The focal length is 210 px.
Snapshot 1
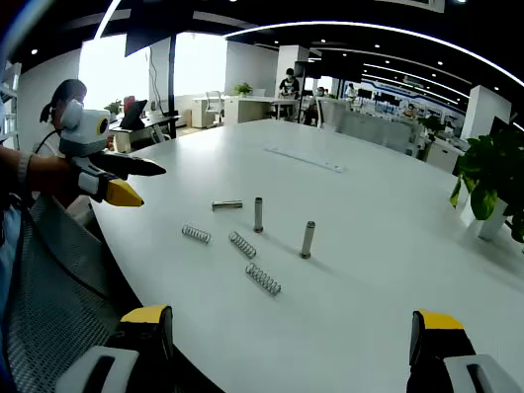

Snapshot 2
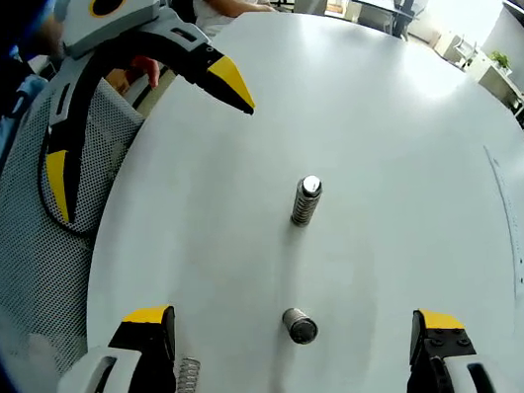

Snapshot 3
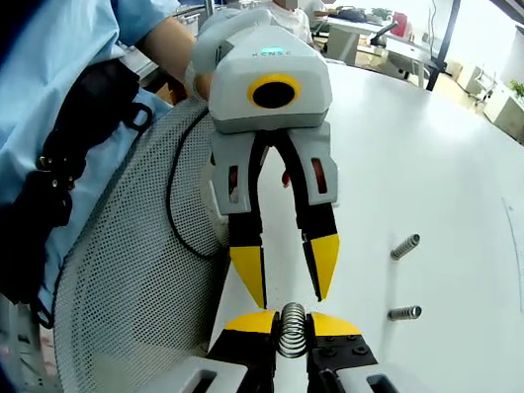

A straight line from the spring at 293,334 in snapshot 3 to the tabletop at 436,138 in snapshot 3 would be 52.5 cm long.
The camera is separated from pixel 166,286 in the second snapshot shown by 15.3 cm.
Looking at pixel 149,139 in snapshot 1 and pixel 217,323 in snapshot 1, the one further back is pixel 149,139 in snapshot 1.
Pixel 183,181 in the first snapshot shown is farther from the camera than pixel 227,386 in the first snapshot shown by 36.4 cm.
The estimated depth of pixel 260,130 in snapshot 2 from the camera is 21.9 cm.
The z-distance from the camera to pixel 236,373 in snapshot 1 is 14.5 cm.
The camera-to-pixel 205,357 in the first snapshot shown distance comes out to 15.8 cm.
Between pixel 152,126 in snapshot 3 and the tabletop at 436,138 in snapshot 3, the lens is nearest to pixel 152,126 in snapshot 3.
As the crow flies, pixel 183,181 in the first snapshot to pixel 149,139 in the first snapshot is 259.7 cm.
